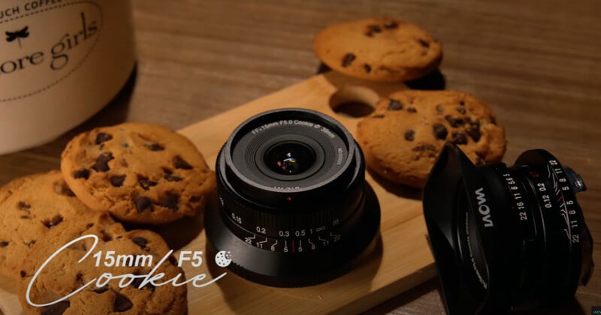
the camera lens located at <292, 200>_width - 60 millimeters
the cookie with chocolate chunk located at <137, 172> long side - 55 millimeters
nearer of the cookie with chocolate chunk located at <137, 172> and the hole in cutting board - the cookie with chocolate chunk
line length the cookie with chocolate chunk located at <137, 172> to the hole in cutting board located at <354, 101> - 115 millimeters
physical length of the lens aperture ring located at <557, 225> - 47 millimeters
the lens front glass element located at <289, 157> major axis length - 17 millimeters
